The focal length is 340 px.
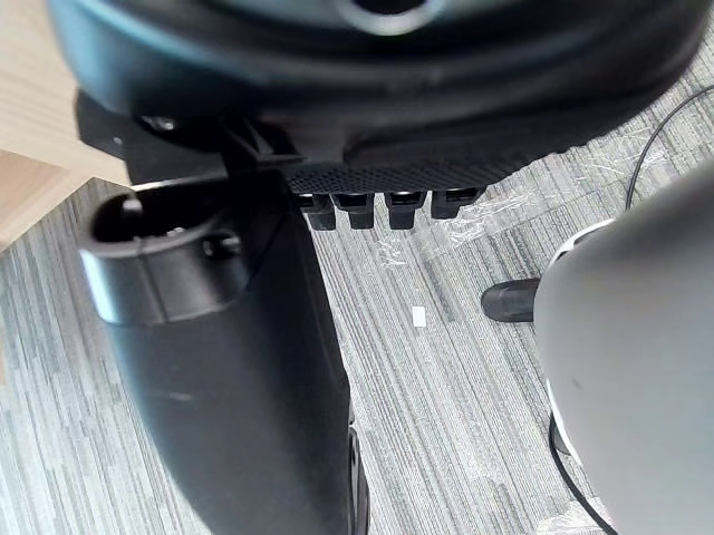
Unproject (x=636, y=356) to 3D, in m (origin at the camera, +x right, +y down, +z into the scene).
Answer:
(0.093, 0.029, 0.114)

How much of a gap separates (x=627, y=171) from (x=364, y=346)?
557 millimetres

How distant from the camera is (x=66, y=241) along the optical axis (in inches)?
39.86

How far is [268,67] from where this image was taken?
41 mm

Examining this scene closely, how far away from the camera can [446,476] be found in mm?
636

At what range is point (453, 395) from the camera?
63.7 cm

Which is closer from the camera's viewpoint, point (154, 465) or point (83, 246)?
point (83, 246)

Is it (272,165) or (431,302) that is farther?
(431,302)

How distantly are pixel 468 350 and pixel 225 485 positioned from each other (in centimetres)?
62.4

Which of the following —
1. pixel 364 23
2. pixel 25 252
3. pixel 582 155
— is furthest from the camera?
pixel 25 252

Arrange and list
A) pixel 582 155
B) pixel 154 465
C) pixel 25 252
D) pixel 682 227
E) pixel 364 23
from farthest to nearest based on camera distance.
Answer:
pixel 25 252 > pixel 154 465 > pixel 582 155 > pixel 682 227 > pixel 364 23

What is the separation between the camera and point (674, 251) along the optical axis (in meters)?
0.101

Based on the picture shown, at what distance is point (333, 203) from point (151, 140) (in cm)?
6.9

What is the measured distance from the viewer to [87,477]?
3.103 ft

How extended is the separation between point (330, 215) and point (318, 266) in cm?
5.4

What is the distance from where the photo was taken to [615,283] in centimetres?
12.2

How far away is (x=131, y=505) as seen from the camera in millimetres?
884

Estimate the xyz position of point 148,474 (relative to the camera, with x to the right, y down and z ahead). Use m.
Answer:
(-0.558, 0.530, 0.866)

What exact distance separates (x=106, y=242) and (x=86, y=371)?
1.233 metres

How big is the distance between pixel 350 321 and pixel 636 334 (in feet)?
2.014

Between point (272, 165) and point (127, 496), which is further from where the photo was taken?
point (127, 496)

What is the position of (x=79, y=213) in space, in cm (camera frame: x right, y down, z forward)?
(-84.0, -16.7, 99.0)

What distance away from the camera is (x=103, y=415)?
0.933 metres
